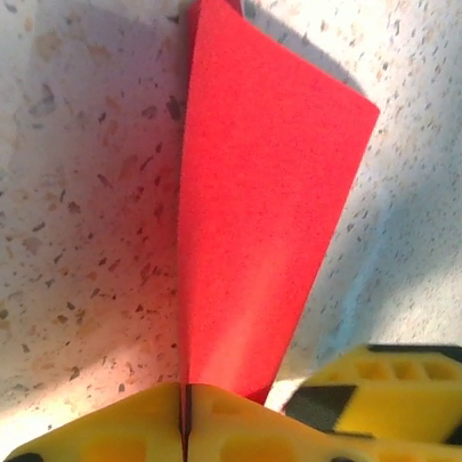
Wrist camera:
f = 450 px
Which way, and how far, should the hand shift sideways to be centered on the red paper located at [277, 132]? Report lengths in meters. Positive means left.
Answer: -0.022
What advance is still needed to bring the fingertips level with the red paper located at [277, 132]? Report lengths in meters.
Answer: 0.041
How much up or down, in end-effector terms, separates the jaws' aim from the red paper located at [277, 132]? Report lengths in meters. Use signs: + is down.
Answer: -0.048
